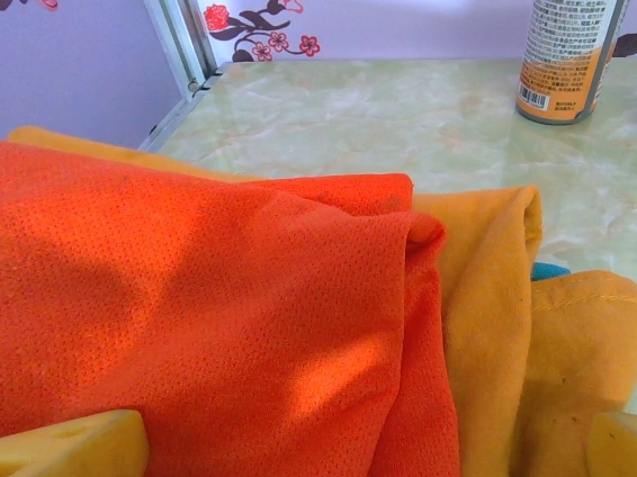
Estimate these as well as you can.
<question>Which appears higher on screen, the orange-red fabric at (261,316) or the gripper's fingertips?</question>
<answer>the orange-red fabric at (261,316)</answer>
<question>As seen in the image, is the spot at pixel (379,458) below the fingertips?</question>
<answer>yes</answer>
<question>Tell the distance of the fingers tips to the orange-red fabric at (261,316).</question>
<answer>3 cm</answer>
